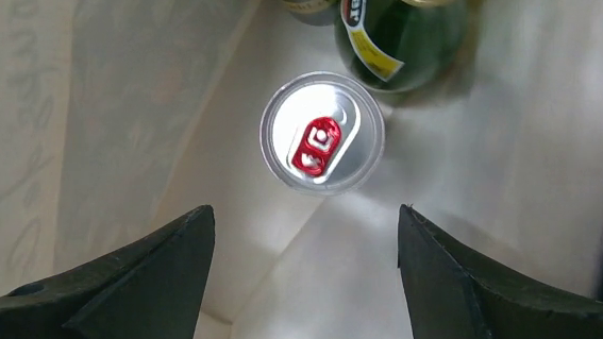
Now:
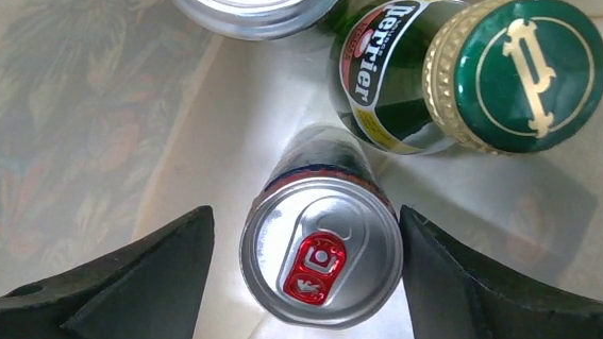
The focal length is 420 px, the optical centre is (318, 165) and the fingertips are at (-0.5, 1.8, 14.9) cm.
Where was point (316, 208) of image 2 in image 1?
[318, 98]
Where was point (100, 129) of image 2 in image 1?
[154, 60]
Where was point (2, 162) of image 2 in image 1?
[90, 51]
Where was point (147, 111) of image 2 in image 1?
[189, 61]
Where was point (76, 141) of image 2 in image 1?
[136, 61]
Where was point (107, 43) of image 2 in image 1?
out of view
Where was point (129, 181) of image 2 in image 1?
[170, 123]
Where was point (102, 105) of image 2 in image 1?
[158, 38]
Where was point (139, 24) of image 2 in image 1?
out of view
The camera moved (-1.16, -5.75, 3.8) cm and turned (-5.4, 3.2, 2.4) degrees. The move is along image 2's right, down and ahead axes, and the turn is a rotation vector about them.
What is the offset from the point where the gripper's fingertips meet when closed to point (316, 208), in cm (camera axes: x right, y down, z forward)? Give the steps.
Match in image 1: (318, 98)
Lens distortion: small
With the camera's turn undone = (318, 98) rotated by (5.4, -3.2, -2.4) degrees = (291, 57)
Disparity in y = 57 − 208 = -151 px
Pixels from centre = 57 − 165 = -108 px
Depth = (focal length × move down − pixels from centre × move ahead) / disparity = (420 × (-5.75) − (-108) × 3.8) / (-151) = (-2415 − (-410.4)) / (-151) = -2004.6 / (-151) = 13.3 cm
Right of the camera = (x − centre x) × depth / focal length = (316 − 318) × 13.3 / 420 = -0.1 cm
Down from the camera = (y − centre y) × depth / focal length = (208 − 165) × 13.3 / 420 = 1.4 cm
Offset = (right, down, depth) − fingertips = (-0.1, 1.4, 13.3) − (-0.5, 1.8, 14.9) = (0.4, -0.4, -1.6) cm
Between the fingers? maybe
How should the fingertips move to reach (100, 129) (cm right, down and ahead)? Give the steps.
Match in image 1: (154, 60)
Lens distortion: small
With the camera's turn undone = (154, 60) rotated by (5.4, -3.2, -2.4) degrees = (116, 22)
Disparity in y = 22 − 129 = -107 px
Pixels from centre = 22 − 165 = -143 px
Depth = (focal length × move down − pixels from centre × move ahead) / disparity = (420 × (-5.75) − (-143) × 3.8) / (-107) = (-2415 − (-543.4)) / (-107) = -1871.6 / (-107) = 17.5 cm
Right of the camera = (x − centre x) × depth / focal length = (100 − 318) × 17.5 / 420 = -9.1 cm
Down from the camera = (y − centre y) × depth / focal length = (129 − 165) × 17.5 / 420 = -1.5 cm
Offset = (right, down, depth) − fingertips = (-9.1, -1.5, 17.5) − (-0.5, 1.8, 14.9) = (-8.6, -3.3, 2.6) cm
Between the fingers? no
